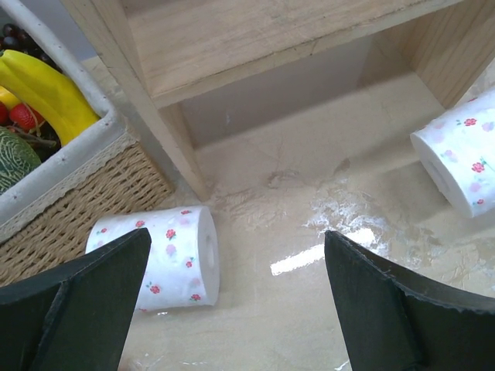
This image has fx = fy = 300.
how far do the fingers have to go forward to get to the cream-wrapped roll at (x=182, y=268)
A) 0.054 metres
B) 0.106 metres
A
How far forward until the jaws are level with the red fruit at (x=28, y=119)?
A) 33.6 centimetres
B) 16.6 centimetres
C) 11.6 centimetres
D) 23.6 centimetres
D
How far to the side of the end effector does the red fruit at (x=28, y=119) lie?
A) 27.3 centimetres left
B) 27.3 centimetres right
A
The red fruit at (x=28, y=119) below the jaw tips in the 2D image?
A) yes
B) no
B
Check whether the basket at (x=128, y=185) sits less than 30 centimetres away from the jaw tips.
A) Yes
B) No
A
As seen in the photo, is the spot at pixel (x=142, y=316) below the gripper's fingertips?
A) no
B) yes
B
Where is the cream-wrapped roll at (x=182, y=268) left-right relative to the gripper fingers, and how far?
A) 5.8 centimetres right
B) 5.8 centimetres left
B
